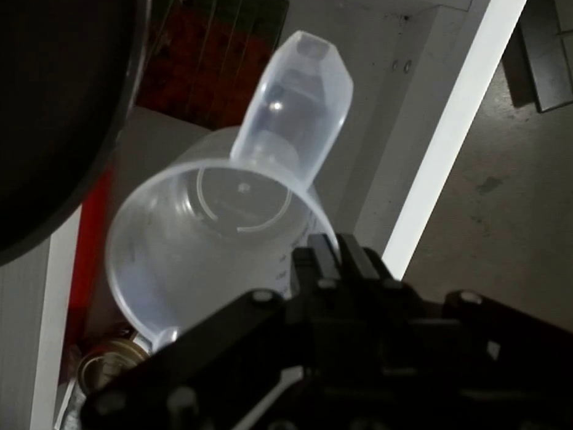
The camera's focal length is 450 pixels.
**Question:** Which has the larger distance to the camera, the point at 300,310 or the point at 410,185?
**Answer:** point at 410,185

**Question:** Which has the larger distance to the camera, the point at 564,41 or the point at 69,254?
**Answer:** point at 564,41

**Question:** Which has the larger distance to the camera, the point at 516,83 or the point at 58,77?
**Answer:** point at 516,83

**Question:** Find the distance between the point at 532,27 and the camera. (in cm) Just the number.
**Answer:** 102.0

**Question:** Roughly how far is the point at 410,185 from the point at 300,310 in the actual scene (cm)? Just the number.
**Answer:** 17.6

